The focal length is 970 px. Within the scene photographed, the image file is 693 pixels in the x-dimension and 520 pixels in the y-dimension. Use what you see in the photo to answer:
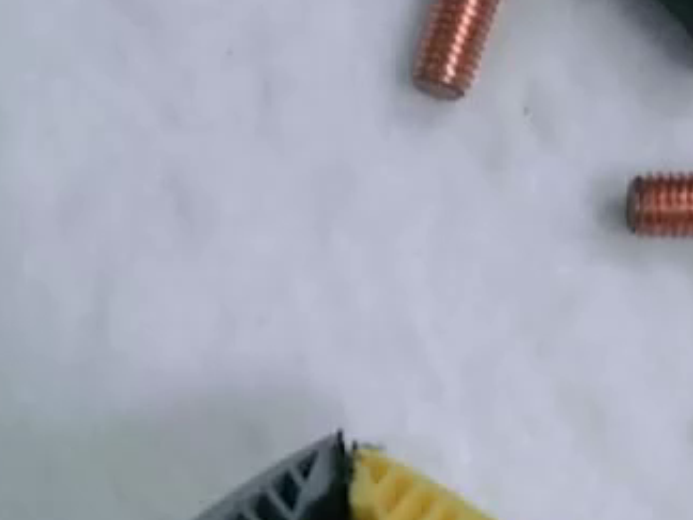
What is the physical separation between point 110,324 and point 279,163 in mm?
33

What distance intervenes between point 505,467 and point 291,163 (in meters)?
0.053

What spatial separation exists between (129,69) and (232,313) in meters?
0.039

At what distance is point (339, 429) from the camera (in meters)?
0.136

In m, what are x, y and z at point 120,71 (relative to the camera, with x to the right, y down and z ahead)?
(-0.033, -0.028, 0.146)

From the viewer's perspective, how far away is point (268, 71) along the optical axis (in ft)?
0.474

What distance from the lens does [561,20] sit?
14.3 centimetres

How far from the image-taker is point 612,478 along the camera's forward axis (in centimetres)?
13.3

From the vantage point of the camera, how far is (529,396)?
13.5 centimetres

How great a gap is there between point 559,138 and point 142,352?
0.222 ft

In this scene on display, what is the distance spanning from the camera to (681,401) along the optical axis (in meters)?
0.134

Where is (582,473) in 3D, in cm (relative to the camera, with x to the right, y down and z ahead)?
(3.3, 3.0, 13.4)

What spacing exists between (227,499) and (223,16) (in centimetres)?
7.2

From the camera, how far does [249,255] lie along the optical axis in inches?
5.54

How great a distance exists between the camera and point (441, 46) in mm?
137

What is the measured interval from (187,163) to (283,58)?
2.1 centimetres

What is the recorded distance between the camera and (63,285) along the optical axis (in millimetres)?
142

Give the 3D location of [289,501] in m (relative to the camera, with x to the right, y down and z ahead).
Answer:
(-0.007, 0.030, 0.118)
